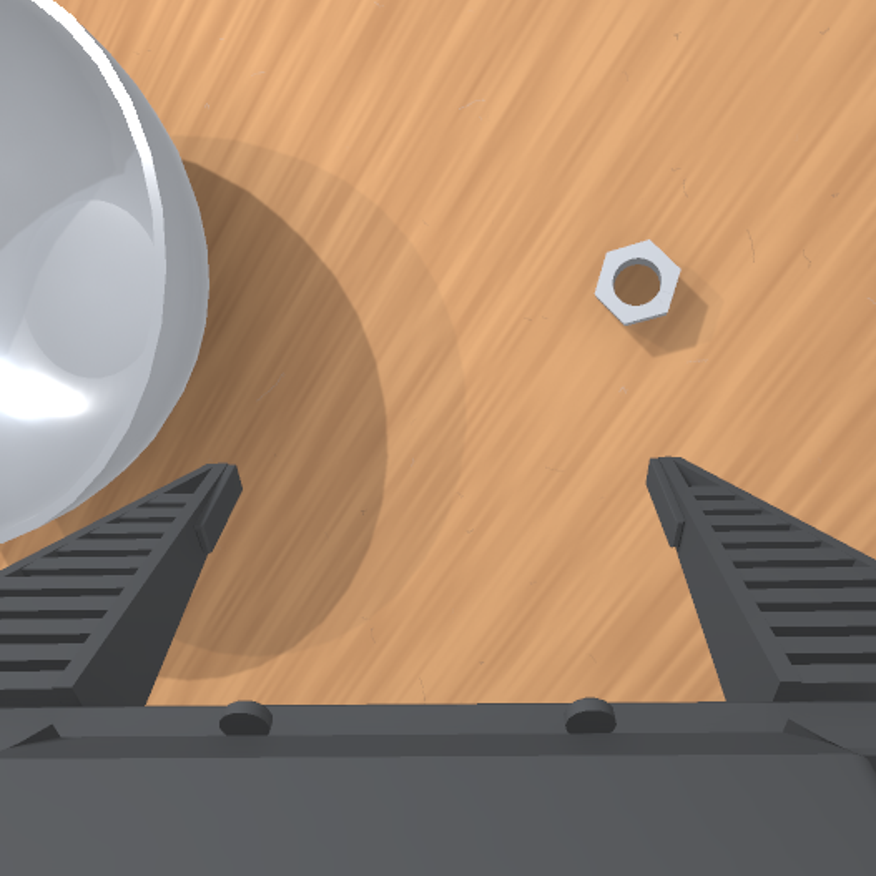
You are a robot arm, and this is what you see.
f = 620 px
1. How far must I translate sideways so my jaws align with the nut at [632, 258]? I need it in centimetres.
About 4.7 cm to the right.
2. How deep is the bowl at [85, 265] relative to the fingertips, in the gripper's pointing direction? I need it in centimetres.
11.8 cm.
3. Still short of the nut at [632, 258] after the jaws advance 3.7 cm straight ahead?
yes
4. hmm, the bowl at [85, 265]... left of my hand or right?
Left for the bowl at [85, 265].
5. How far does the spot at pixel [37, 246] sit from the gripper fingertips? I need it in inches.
Looks like 7.7 in.
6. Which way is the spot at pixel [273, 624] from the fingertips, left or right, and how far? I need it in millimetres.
Should be 61 mm to the left.
